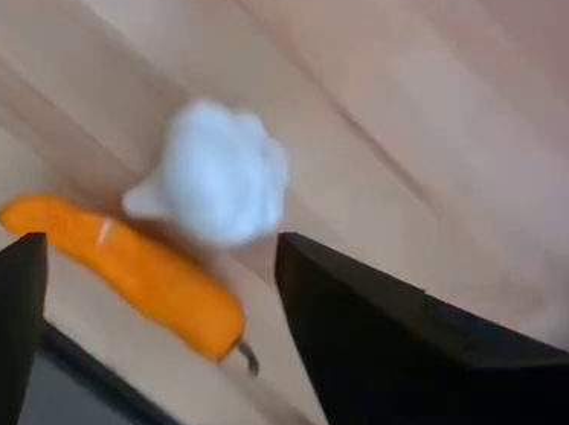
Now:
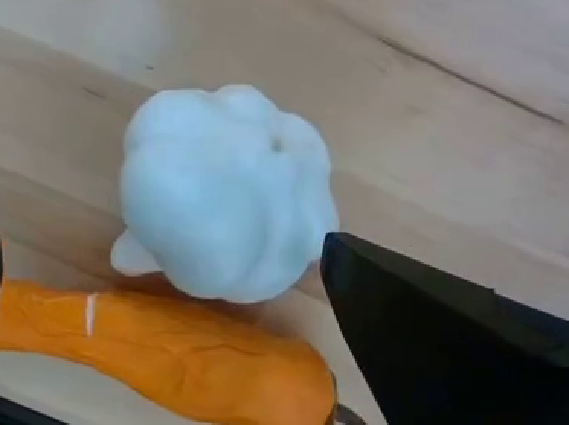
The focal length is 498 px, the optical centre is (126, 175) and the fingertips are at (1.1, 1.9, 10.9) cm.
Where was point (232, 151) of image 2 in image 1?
[240, 156]
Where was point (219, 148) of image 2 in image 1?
[233, 149]
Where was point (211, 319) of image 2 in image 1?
[180, 259]
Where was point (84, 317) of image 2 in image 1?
[98, 233]
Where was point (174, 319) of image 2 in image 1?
[158, 252]
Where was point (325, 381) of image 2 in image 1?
[239, 318]
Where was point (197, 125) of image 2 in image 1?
[226, 136]
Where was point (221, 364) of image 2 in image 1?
[179, 288]
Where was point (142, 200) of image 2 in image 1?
[179, 176]
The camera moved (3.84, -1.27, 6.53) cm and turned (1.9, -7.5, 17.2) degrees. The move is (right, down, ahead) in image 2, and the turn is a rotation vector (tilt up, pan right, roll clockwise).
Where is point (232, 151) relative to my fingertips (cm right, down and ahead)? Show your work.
Match in image 1: (240, 156)
Lens distortion: small
Corrected for the turn = (240, 156) rotated by (-1.9, 7.5, -17.2) degrees = (301, 128)
Disparity in x = 301 - 232 = 69 px
Pixels from centre = 301 - 126 = 175 px
Depth = (focal length · move right - pixels from centre · move ahead) / disparity = (498 · 3.84 - 175 · 6.53) / 69 = (1912.32 - 1142.75) / 69 = 769.57 / 69 = 11.2 cm
Right of the camera = (x - centre x) · depth / focal length = (232 - 126) · 11.2 / 498 = 2.4 cm
Down from the camera = (y - centre y) · depth / focal length = (151 - 175) · 11.2 / 498 = -0.5 cm
Offset = (right, down, depth) - fingertips = (2.4, -0.5, 11.2) - (1.1, 1.9, 10.9) = (1.3, -2.4, 0.3) cm
Would the fingertips close on that exact spot? no
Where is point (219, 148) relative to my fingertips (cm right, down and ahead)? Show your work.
Match in image 1: (233, 149)
Lens distortion: small
Corrected for the turn = (233, 149) rotated by (-1.9, 7.5, -17.2) degrees = (292, 123)
Disparity in x = 292 - 219 = 73 px
Pixels from centre = 292 - 126 = 166 px
Depth = (focal length · move right - pixels from centre · move ahead) / disparity = (498 · 3.84 - 166 · 6.53) / 73 = (1912.32 - 1083.98) / 73 = 828.34 / 73 = 11.3 cm
Right of the camera = (x - centre x) · depth / focal length = (219 - 126) · 11.3 / 498 = 2.1 cm
Down from the camera = (y - centre y) · depth / focal length = (148 - 175) · 11.3 / 498 = -0.6 cm
Offset = (right, down, depth) - fingertips = (2.1, -0.6, 11.3) - (1.1, 1.9, 10.9) = (1.0, -2.5, 0.4) cm
Would the fingertips close on that exact spot? no
